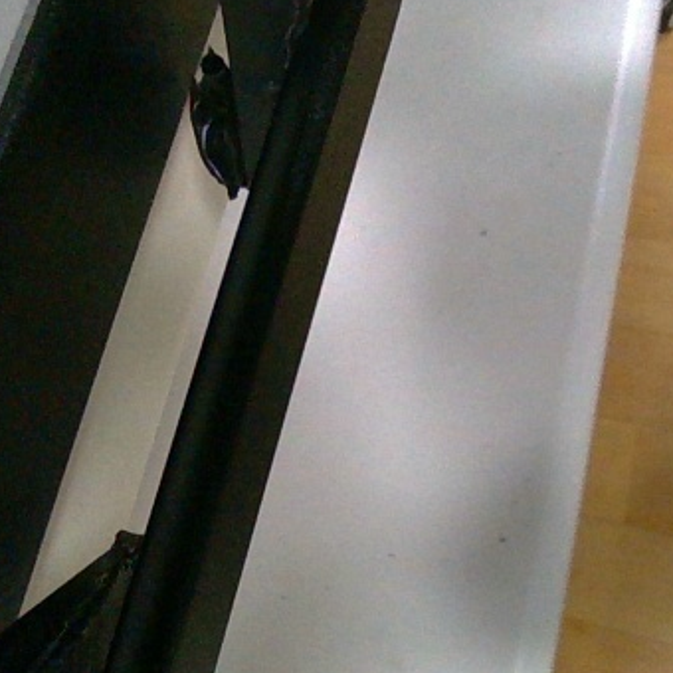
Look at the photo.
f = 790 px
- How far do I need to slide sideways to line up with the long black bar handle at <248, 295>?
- Left 0.9 in.
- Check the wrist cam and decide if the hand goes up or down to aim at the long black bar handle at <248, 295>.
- Up.
